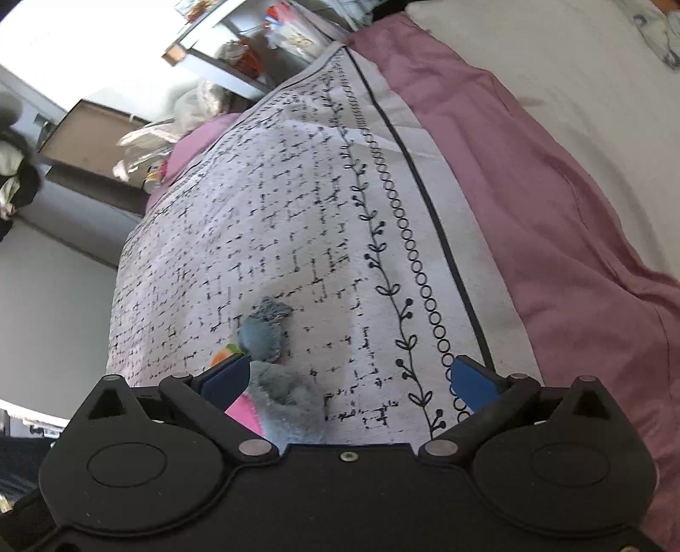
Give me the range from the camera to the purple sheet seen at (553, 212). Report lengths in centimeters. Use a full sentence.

Along the camera's viewing axis, the purple sheet seen at (553, 212) is 18 centimeters out.

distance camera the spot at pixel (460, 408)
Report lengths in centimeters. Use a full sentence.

The camera is separated from the spot at pixel (460, 408) by 20 centimeters.

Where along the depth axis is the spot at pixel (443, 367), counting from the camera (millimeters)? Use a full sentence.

The distance between the lens and the spot at pixel (443, 367) is 220 millimeters.

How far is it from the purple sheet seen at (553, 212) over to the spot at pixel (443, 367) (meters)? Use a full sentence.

Measured point to point, the purple sheet seen at (553, 212) and the spot at pixel (443, 367) are 0.14 meters apart.

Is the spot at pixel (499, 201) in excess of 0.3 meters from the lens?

no

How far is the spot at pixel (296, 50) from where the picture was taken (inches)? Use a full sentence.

The spot at pixel (296, 50) sits 28 inches from the camera.

